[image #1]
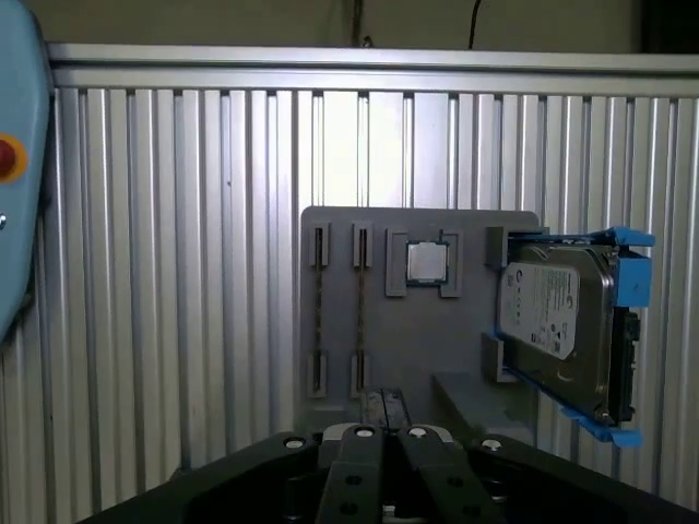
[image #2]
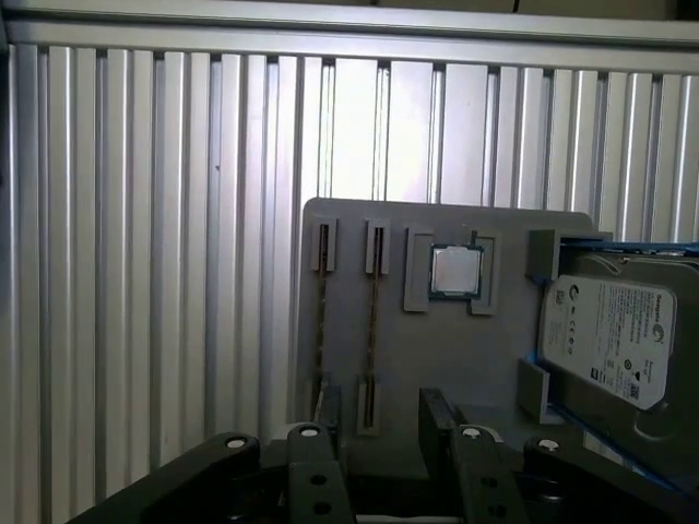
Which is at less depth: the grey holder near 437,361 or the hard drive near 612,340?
The hard drive.
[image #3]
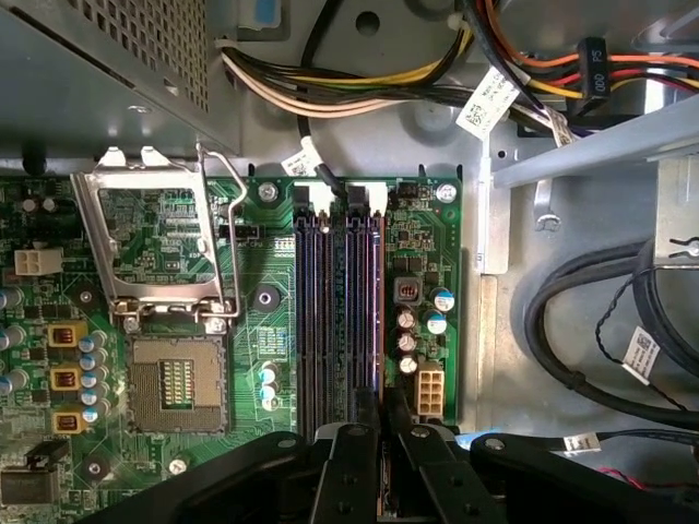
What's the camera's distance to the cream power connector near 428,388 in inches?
About 6.7 inches.
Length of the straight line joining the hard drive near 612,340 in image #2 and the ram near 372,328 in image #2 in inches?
About 5.7 inches.
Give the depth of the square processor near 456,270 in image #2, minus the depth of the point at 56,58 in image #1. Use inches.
-2.5 inches.
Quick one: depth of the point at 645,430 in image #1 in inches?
About 15.7 inches.
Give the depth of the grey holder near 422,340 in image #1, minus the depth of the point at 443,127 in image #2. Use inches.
2.8 inches.
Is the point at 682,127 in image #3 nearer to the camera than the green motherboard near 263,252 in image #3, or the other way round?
The point at 682,127 in image #3.
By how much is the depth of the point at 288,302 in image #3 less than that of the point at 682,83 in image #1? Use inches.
8.0 inches.
